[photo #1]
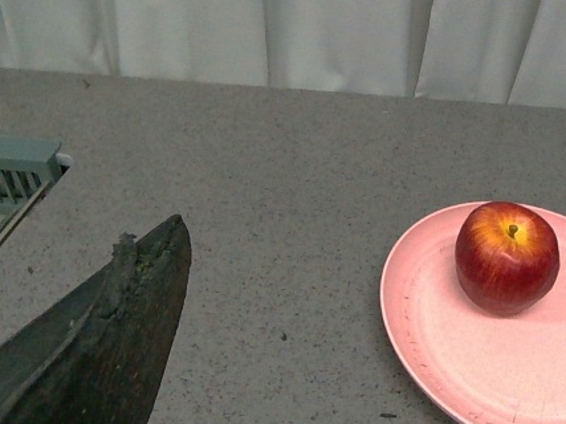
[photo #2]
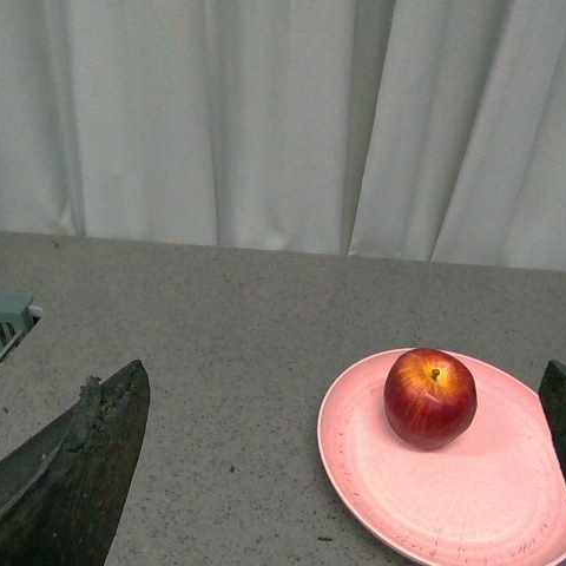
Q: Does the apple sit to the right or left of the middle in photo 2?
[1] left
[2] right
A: [2]
